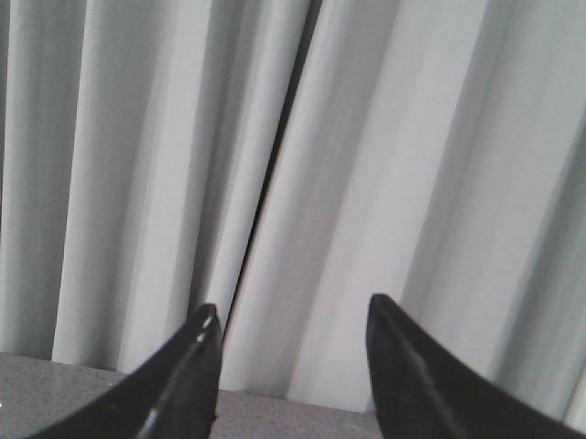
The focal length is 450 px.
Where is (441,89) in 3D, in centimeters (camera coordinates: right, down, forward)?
(19.1, -15.1, 57.2)

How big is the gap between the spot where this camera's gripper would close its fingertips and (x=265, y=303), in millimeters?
544

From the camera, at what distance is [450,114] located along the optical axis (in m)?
0.572

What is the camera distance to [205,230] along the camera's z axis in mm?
639

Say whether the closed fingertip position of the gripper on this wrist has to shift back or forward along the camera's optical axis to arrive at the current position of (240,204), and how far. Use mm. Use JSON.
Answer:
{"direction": "forward", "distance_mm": 487}

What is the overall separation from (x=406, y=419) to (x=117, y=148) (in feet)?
1.968

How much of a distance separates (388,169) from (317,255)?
0.531ft

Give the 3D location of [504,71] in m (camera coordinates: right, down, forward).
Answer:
(0.282, -0.182, 0.601)

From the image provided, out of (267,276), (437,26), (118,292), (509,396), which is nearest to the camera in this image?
(509,396)

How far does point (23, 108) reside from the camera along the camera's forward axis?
0.588 meters

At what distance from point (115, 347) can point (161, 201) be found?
0.842 ft

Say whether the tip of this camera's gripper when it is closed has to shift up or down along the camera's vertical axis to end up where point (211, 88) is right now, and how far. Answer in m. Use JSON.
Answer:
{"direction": "up", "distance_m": 0.184}

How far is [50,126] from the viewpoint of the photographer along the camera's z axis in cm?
61.5

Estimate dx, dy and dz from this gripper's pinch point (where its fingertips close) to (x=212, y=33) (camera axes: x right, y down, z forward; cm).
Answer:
(-9.6, -24.3, 42.7)

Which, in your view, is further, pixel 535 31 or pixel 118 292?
pixel 118 292

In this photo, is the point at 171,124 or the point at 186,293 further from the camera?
the point at 186,293

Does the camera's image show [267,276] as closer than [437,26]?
No

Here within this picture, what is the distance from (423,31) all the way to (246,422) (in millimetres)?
562

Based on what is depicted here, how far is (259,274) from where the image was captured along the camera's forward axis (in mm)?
630

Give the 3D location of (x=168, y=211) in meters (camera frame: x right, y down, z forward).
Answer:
(-0.163, 0.004, 0.608)

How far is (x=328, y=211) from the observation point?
645 millimetres

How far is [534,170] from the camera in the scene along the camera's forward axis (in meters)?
0.612

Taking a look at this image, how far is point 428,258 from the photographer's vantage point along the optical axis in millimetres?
648

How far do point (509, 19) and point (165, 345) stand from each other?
24.91 inches

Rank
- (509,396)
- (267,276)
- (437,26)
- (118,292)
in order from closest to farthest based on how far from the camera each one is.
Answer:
(509,396), (437,26), (267,276), (118,292)

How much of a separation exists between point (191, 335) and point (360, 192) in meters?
0.555

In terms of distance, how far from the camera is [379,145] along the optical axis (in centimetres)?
61.2
